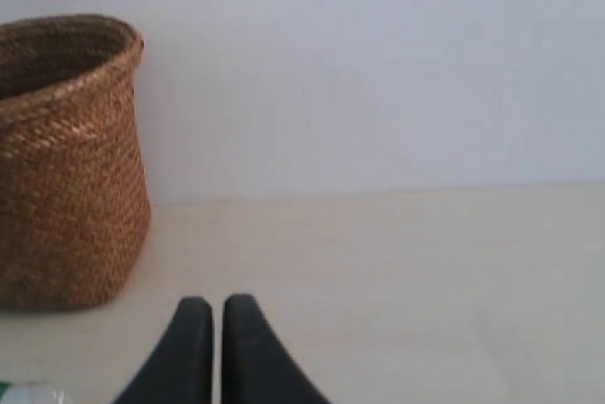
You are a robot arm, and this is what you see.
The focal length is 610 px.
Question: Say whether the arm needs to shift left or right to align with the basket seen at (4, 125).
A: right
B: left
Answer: B

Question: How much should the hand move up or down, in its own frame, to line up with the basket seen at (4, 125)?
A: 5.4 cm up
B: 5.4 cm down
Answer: B

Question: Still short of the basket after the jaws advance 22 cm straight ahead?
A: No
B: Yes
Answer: B

